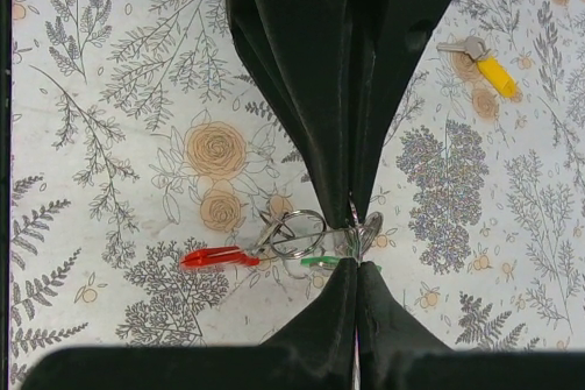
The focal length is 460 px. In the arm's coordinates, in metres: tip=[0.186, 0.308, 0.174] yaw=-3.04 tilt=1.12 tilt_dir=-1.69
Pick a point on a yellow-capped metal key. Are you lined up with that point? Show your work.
Yellow-capped metal key: at (473, 47)
Going straight down, the gripper lands at: (258, 289)
Error right in the picture ≈ 0.181 m
Error up in the picture ≈ 0.216 m
Picture right, in the arm's axes = (cos(yaw), sin(yaw)) = (cos(-3.04), sin(-3.04)) = (-0.995, -0.101)
Picture up, in the arm's axes = (-sin(yaw), cos(yaw)) = (0.101, -0.995)
Move = error right × picture right + error up × picture up = 0.181 × (-0.995, -0.101) + 0.216 × (0.101, -0.995) = (-0.158, -0.233) m
Goal = tip + move = (0.186, 0.308) + (-0.158, -0.233) = (0.028, 0.075) m
Length of the move = √((-0.158)² + (-0.233)²) = 0.282 m
Lined up (within 0.02 m)? 0.282 ≥ 0.02, so no
